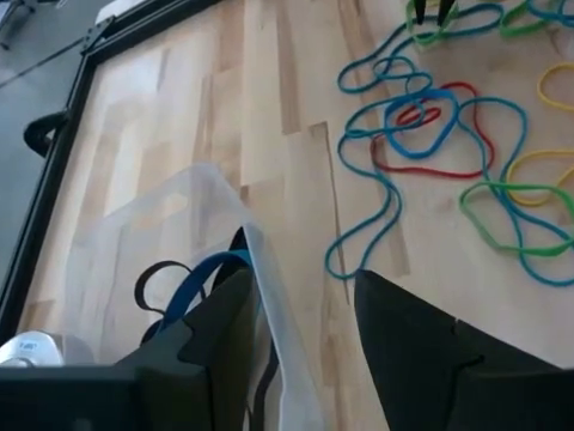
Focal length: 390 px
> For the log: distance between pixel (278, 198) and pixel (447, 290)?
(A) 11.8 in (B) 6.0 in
B
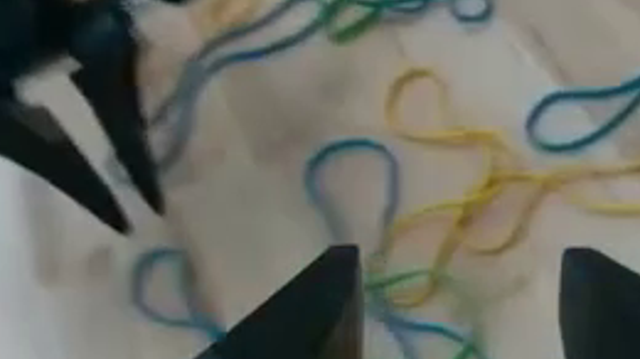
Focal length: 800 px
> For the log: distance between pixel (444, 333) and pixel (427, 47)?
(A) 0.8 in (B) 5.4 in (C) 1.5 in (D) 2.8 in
B
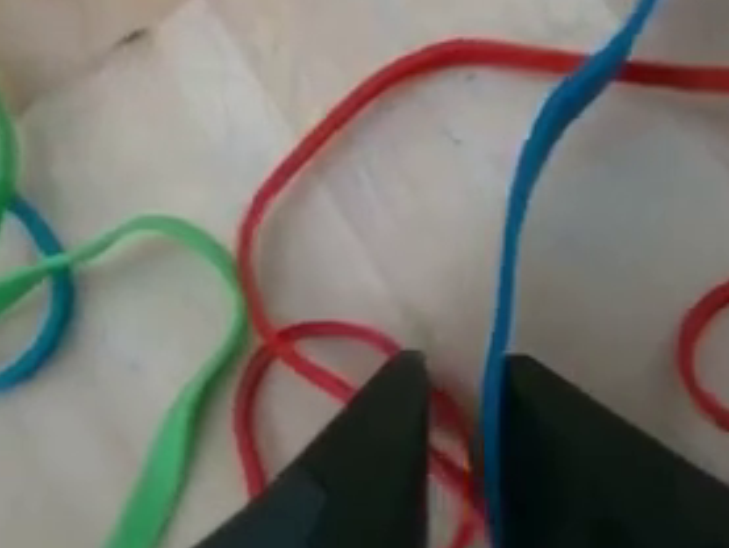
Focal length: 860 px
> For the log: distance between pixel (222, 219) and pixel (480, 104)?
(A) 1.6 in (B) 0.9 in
A
